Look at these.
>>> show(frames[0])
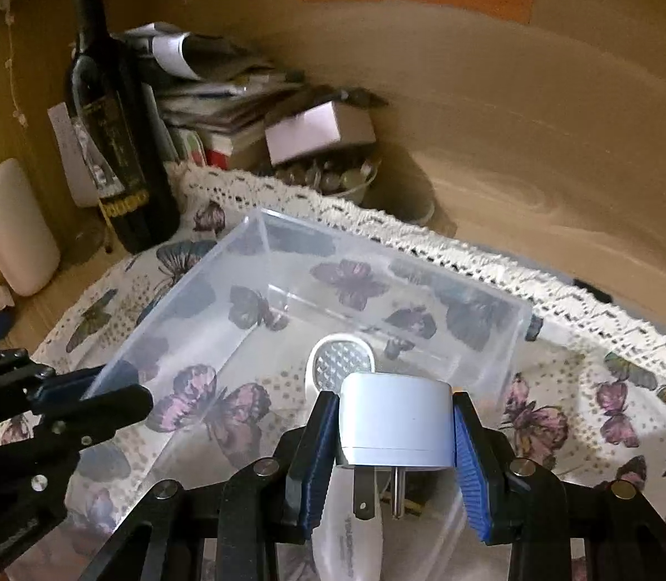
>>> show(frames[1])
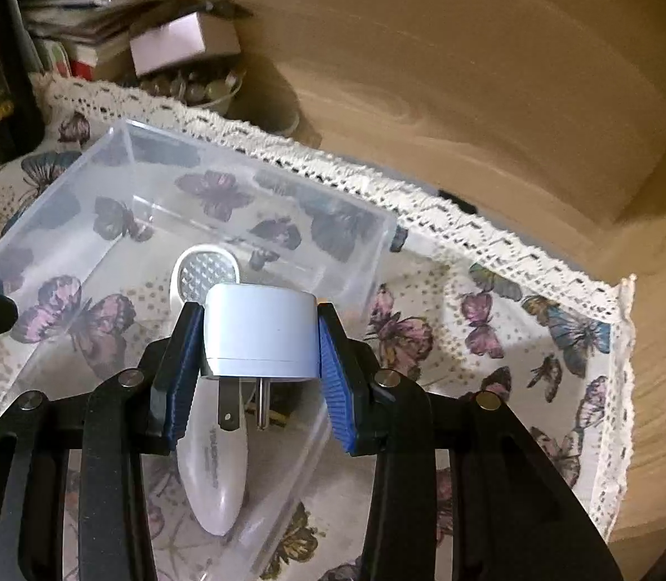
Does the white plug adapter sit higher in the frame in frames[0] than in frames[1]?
no
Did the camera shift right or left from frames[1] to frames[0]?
left
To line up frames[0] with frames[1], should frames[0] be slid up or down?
up
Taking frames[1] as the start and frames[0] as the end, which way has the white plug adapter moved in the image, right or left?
right
